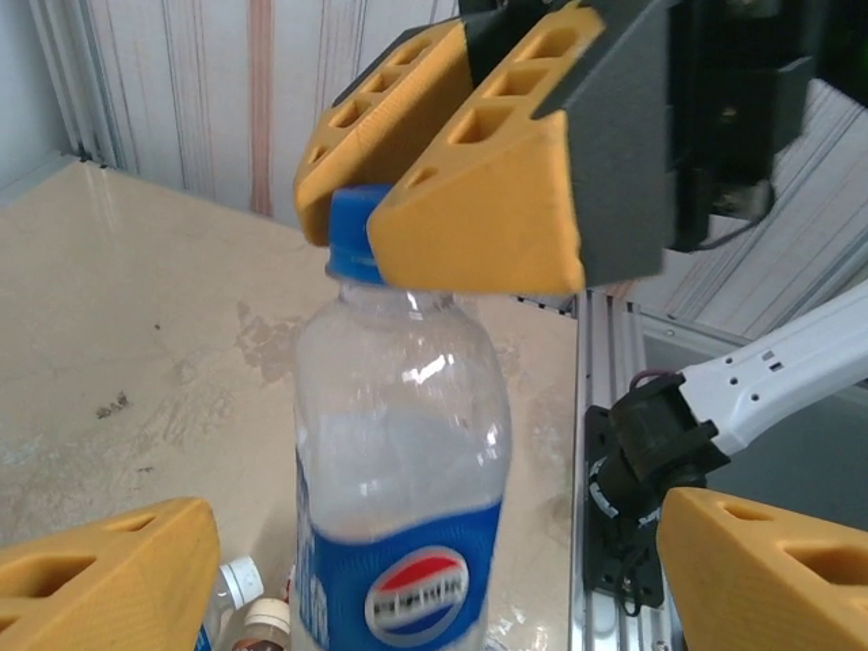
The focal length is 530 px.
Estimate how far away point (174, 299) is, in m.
0.575
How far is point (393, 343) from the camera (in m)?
0.112
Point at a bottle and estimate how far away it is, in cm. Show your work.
Pixel: (404, 437)
Opposite edges: (296, 417), (508, 421)
Span in pixels = √((508 - 296)² + (421 - 417)²) = 212 px
True span ≈ 4.8 cm
Distance from the camera = focal length × true span / span in pixels = 530 × 4.8 / 212 = 12.0 cm
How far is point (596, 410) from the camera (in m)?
0.584
